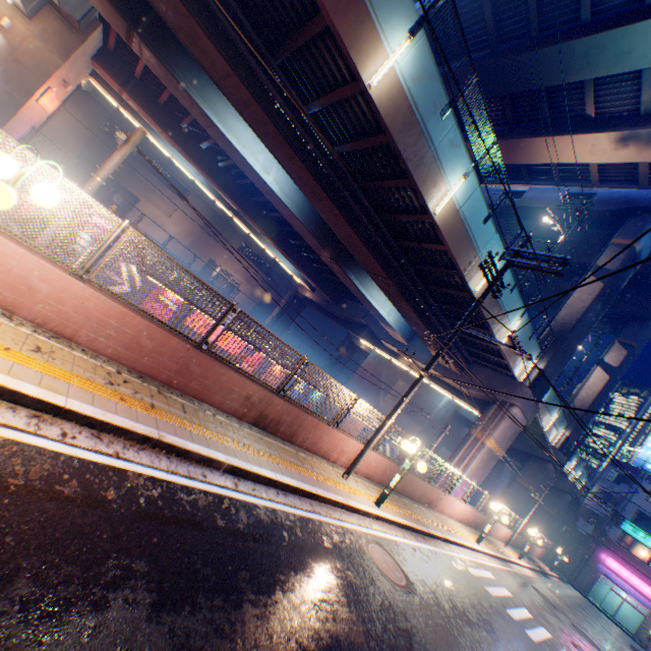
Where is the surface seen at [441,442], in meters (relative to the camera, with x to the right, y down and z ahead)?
(13.59, 13.70, 37.97)

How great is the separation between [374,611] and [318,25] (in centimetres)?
1320

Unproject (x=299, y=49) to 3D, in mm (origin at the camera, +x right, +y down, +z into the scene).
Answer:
(-810, -8624, 10164)

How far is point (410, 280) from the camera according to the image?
18.0m

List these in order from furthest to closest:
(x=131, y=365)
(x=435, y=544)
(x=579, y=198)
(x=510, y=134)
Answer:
1. (x=579, y=198)
2. (x=510, y=134)
3. (x=435, y=544)
4. (x=131, y=365)

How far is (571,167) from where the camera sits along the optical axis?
2400 cm

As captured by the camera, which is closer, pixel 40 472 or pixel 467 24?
pixel 40 472

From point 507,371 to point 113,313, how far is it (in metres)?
22.6

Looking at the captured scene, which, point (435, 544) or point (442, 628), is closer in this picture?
point (442, 628)

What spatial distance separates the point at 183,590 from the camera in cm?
342

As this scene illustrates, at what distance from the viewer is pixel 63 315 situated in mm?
5527

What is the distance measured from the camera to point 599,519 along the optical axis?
39062mm

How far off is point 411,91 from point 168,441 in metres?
11.5

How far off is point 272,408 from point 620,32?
2303 centimetres

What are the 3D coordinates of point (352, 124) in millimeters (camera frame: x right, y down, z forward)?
(955, -7117, 11531)

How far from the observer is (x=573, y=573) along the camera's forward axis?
37875 millimetres

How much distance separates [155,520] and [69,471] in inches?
44.4

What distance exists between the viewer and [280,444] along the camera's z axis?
8.83m

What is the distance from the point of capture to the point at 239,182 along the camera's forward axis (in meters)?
26.4

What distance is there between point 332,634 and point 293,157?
13575 millimetres

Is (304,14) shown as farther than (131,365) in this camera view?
Yes

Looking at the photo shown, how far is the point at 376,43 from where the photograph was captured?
9031 millimetres

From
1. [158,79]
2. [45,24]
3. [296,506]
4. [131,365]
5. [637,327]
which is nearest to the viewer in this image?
[131,365]
